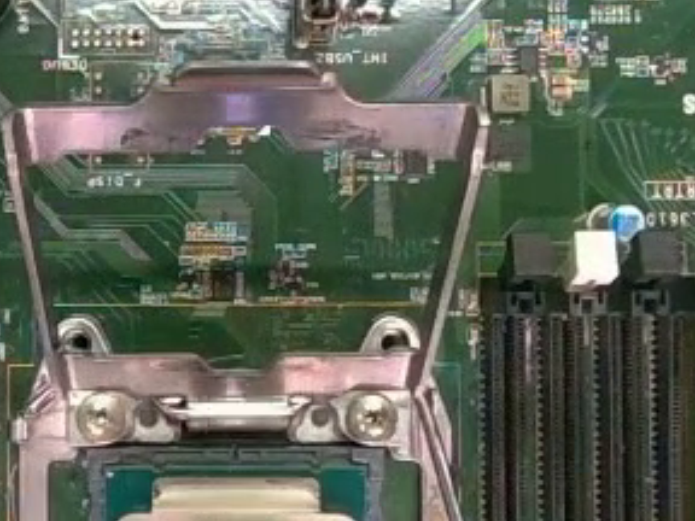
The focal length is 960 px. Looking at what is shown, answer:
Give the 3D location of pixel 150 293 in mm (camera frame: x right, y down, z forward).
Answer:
(-35, 6, 168)

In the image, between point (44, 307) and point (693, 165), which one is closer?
point (44, 307)

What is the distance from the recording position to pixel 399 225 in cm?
17.5

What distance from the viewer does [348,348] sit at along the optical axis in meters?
0.172

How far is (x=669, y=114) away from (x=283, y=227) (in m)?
0.072

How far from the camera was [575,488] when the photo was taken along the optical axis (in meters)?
0.175

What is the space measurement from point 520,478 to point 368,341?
0.036 m

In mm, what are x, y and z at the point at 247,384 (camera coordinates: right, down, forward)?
(-17, 21, 160)

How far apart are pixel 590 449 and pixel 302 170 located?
2.75 inches

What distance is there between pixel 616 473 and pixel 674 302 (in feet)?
0.103

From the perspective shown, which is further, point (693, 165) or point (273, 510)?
point (693, 165)

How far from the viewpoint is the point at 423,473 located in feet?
0.563

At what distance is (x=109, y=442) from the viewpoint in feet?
0.528

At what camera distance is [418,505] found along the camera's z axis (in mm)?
171

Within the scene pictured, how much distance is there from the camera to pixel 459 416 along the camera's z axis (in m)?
0.174

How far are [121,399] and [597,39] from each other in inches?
4.19

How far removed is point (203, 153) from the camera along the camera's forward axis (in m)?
0.170

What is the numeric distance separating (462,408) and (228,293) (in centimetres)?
4.6

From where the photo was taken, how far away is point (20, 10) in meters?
0.166

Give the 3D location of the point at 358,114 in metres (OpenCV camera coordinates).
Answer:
(0.001, -0.026, 0.172)
